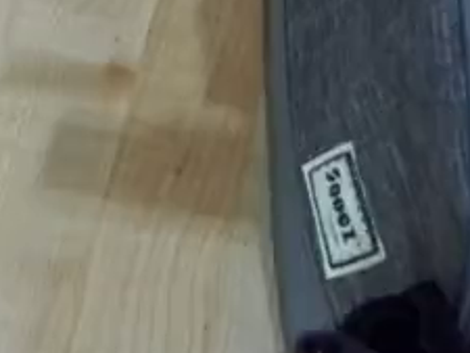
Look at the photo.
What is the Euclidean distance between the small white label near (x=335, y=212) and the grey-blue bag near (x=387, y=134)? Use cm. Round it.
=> about 3cm
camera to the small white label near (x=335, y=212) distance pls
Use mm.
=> about 223mm
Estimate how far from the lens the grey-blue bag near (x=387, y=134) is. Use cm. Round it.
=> about 21cm
